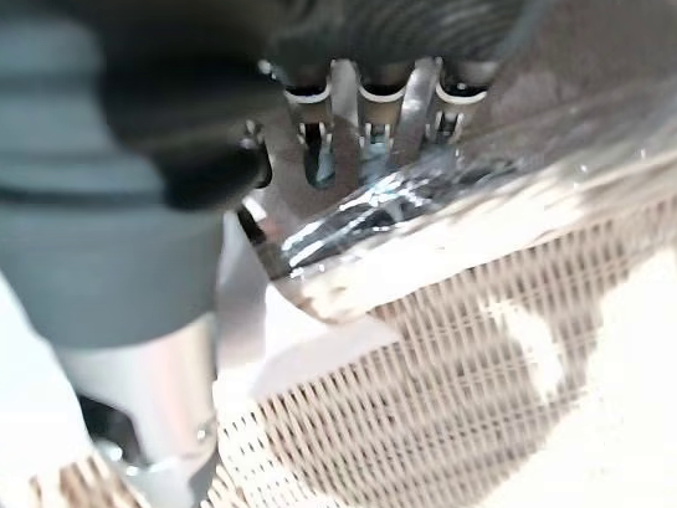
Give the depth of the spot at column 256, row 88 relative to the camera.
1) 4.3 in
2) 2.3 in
2

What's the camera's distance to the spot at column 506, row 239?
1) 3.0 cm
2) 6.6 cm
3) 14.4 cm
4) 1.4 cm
3

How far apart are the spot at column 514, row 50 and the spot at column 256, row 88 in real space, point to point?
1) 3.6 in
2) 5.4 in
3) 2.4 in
3

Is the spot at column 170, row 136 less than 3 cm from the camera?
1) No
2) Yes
1

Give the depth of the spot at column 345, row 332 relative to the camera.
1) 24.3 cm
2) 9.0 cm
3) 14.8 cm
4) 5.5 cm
3

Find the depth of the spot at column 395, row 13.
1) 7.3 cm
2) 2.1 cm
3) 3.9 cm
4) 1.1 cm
1

